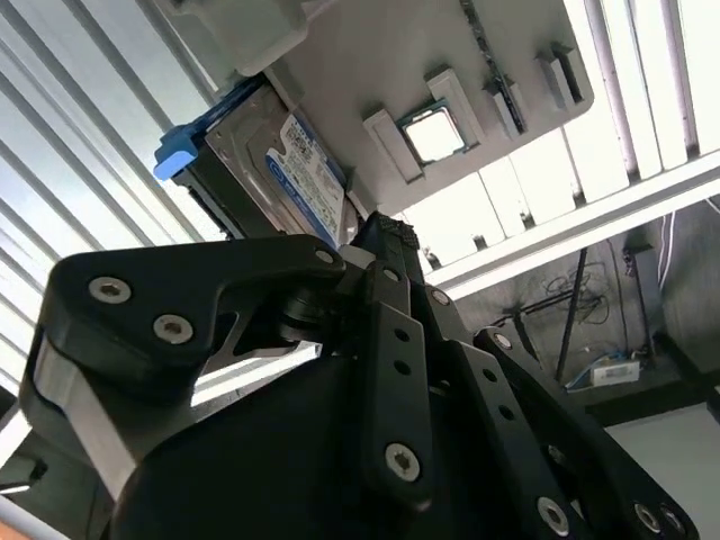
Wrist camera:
Q1. Taking depth into account, what's the distance between the point at <79, 243> and the point at <599, 404>, in mm? No need to be exact. Answer in a sentence.
A1. Measured point to point, the point at <79, 243> and the point at <599, 404> are 1762mm apart.

Q2. Is the point at <528, 493> nearer to the camera than the point at <711, 91>, or the other way round? Answer in a sentence.
A2. Depth-wise, of the point at <711, 91> and the point at <528, 493>, the nearer is the point at <528, 493>.

Q3. Calculate the distance from the point at <237, 41> to the point at <528, 493>. Use mm. No need to be exact. Answer in a sentence.
A3. The real-world distance between the point at <237, 41> and the point at <528, 493> is approximately 156mm.

Q4. Between the point at <708, 323> and the point at <237, 41>, which is nearer the lens? Answer in a sentence.
A4. Out of the point at <237, 41> and the point at <708, 323>, closest to the camera is the point at <237, 41>.

Q5. I'd like to know the distance between the point at <147, 321> and the point at <708, 323>. Use mm. No need to be exact. Answer in a sentence.
A5. The real-world distance between the point at <147, 321> and the point at <708, 323> is approximately 1809mm.

